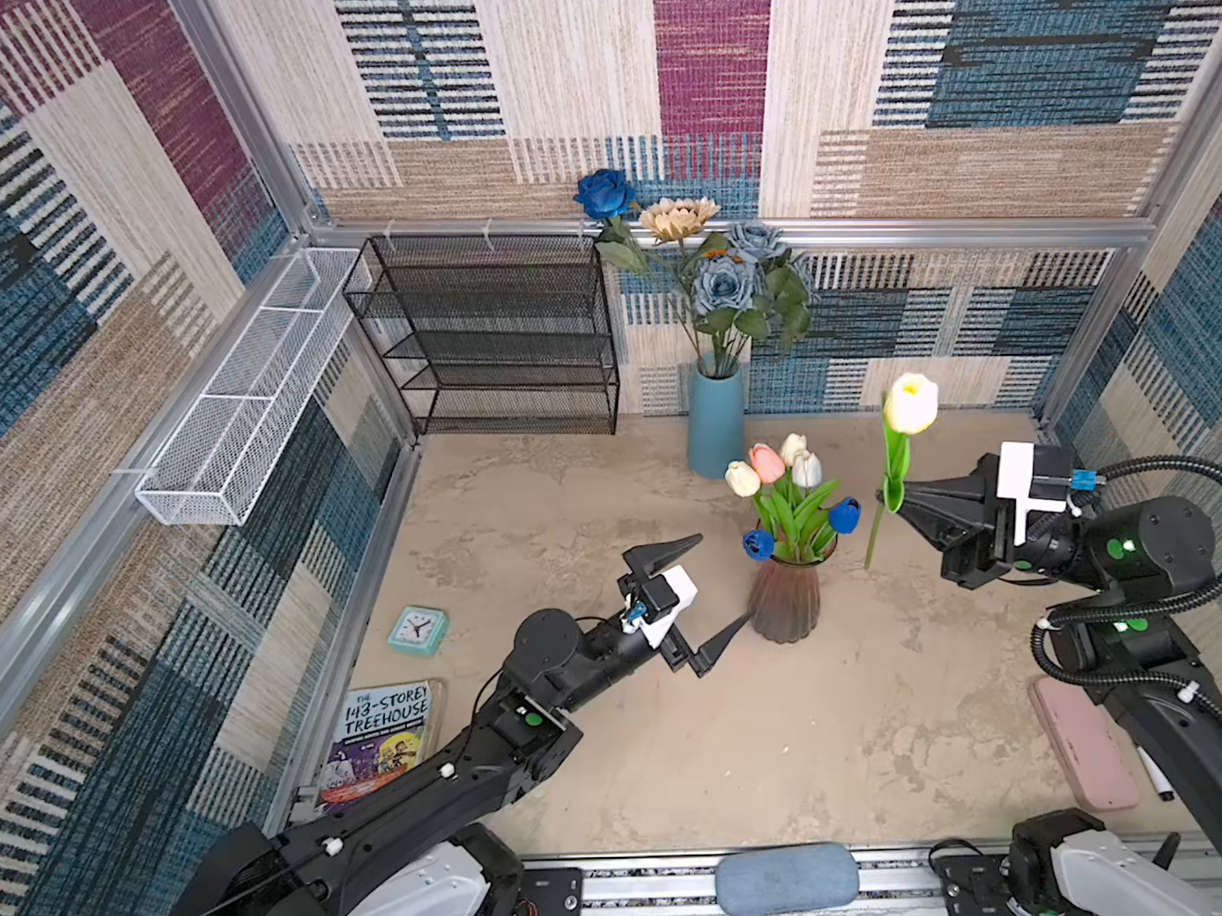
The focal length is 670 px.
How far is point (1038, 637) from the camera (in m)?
0.546
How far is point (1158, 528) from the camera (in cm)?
46.9
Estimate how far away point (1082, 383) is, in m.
1.198
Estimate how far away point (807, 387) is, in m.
1.247
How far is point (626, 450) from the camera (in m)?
1.201
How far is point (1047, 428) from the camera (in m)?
1.289
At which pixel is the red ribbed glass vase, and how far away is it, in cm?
(785, 601), 98.6 cm
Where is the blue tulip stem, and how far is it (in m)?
(760, 545), 0.715 m
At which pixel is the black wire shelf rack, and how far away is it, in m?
(481, 333), 1.130 m
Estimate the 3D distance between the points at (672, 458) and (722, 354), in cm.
23.7
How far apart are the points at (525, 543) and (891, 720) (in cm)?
60.4
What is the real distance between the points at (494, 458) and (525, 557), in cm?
22.7
